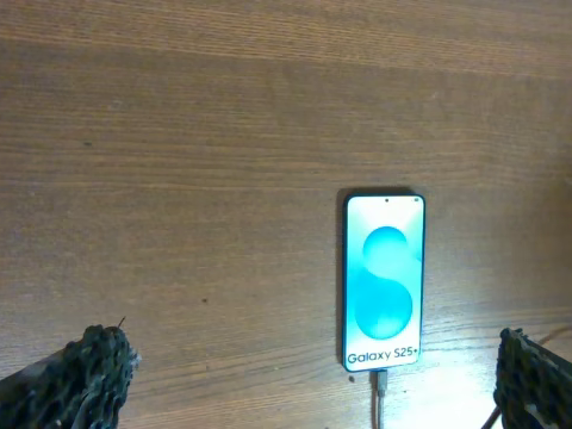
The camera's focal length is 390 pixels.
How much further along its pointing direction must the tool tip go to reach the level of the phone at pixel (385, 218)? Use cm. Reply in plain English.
Something like 23.1 cm.
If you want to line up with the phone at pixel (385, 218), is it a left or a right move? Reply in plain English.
Confirmed: right.
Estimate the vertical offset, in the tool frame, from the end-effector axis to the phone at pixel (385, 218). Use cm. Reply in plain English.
It's 7.9 cm down.
